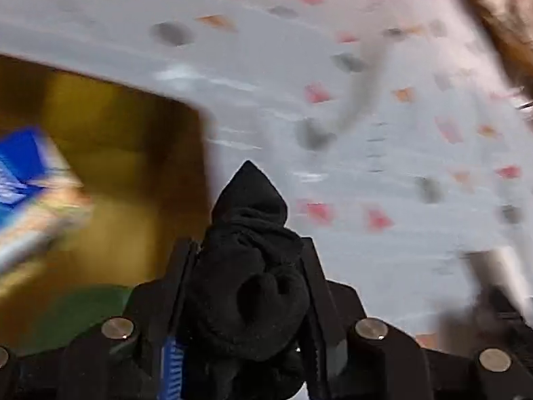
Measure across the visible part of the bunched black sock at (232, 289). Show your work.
True size: about 2.9 cm
Edge pixels: (183, 286), (310, 296)
Size in the image = sqrt((310 - 183)^2 + (296 - 286)^2) = 127 px
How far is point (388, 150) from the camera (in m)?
0.375
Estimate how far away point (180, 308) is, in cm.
8.4
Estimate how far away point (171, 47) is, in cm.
32.9
